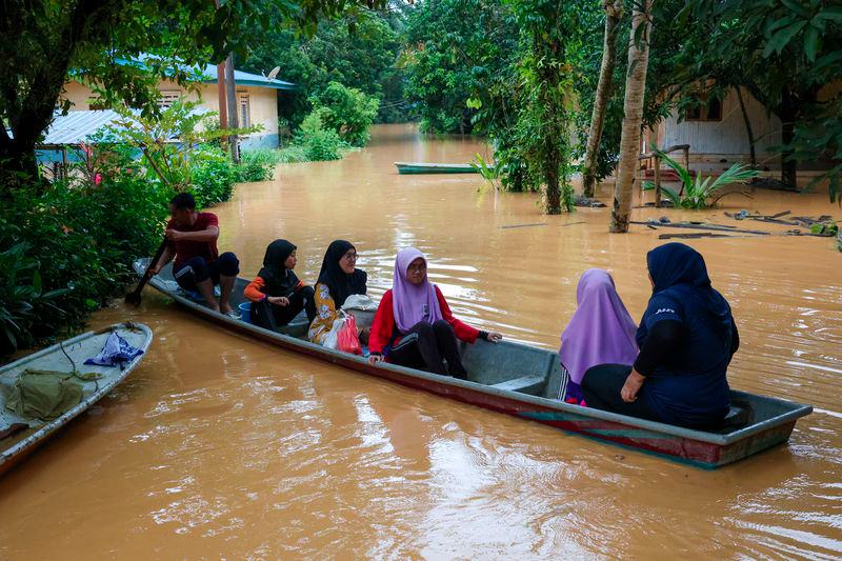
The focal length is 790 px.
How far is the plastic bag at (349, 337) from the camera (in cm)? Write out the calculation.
Opposite edges: (346, 314), (354, 354)
Physical span ≈ 32.4 cm
Span in pixels = √((354 − 346)² + (354 − 314)²) = 41 px
Distance = focal length × physical span / span in pixels = 790 × 32.4 / 41 = 624.3 cm
